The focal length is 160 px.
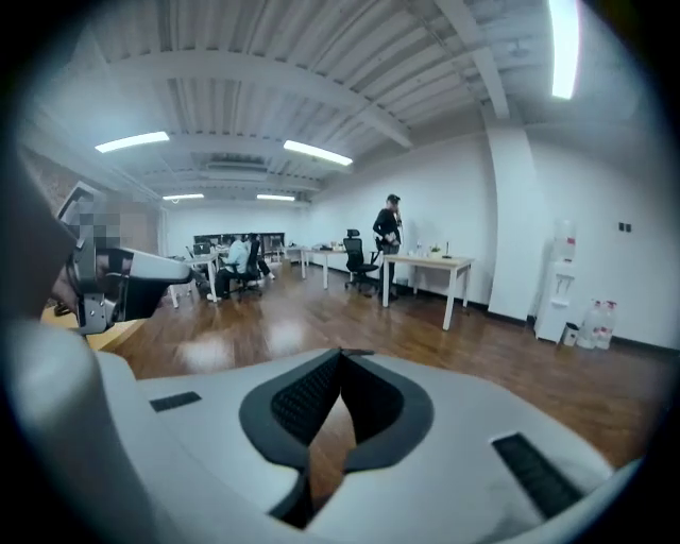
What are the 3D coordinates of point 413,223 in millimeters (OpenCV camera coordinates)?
(1402, -867, 2717)

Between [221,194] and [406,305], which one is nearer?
[406,305]

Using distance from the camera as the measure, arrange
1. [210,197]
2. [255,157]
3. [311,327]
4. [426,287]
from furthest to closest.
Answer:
[210,197]
[255,157]
[426,287]
[311,327]

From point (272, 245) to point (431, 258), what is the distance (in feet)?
18.73

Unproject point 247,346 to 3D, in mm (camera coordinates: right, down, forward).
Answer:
(-768, 649, 1215)

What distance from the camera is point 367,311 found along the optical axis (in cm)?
205.3

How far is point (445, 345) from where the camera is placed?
1.20 metres

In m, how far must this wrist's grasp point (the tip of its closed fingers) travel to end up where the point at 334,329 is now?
1.59

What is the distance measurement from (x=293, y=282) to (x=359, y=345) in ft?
9.11

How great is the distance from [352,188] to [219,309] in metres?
3.97

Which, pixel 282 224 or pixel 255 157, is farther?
pixel 282 224

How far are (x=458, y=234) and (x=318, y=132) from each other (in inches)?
122.57

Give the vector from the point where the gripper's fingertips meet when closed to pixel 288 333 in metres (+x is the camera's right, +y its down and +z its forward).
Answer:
(-0.464, 0.553, 1.391)

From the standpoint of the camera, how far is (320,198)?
5397 millimetres

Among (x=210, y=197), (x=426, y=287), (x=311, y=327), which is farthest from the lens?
(x=210, y=197)

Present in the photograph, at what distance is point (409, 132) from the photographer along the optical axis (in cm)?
226.4

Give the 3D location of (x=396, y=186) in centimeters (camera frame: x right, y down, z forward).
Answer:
(119.1, -168.1, 288.4)

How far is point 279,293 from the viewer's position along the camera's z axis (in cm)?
281.4

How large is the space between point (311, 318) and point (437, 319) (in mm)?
1515

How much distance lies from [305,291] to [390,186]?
2713 millimetres

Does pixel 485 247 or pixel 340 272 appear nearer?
pixel 485 247

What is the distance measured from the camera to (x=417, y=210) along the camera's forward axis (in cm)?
262.9

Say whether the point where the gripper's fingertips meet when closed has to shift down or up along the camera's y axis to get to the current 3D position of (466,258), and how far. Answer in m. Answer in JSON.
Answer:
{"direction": "up", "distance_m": 0.223}

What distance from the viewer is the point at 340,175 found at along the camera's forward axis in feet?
14.18

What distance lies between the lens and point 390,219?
2282 millimetres

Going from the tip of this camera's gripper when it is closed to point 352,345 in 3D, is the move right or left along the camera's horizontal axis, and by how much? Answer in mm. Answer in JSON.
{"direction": "right", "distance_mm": 141}

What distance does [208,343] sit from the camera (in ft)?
3.83
